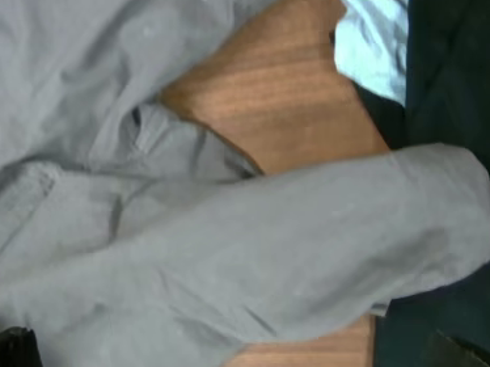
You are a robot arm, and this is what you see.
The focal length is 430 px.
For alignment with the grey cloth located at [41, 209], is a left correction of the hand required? yes
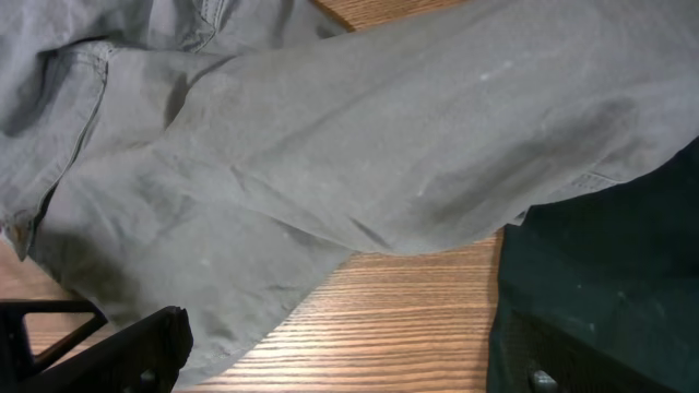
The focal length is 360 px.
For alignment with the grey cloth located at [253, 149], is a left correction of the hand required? yes
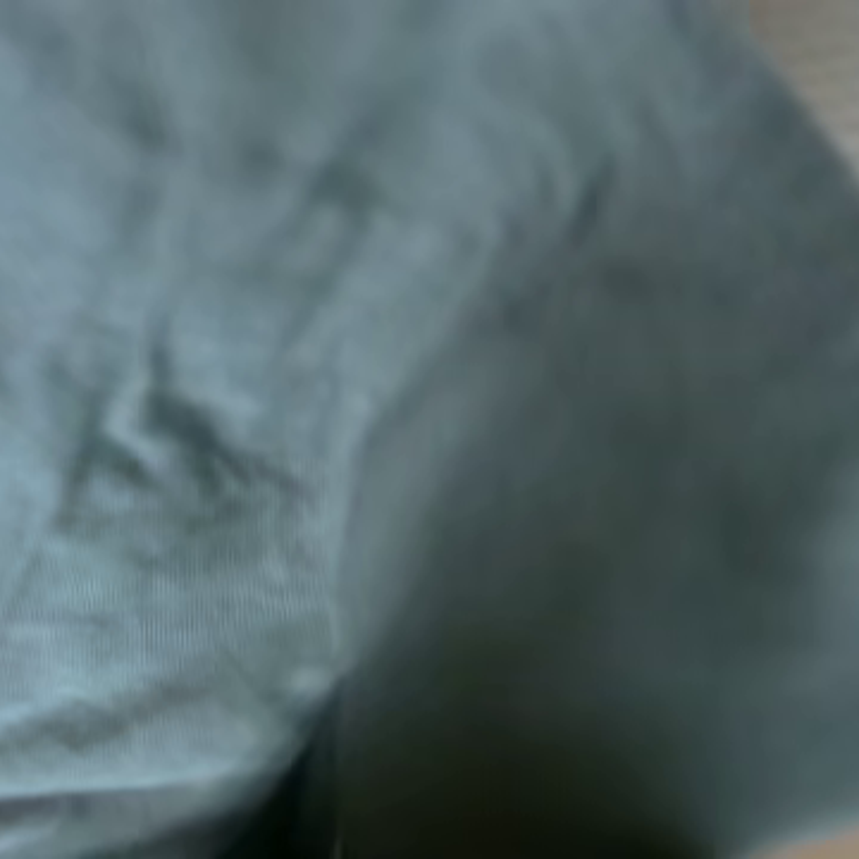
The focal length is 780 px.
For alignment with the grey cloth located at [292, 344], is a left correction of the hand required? yes
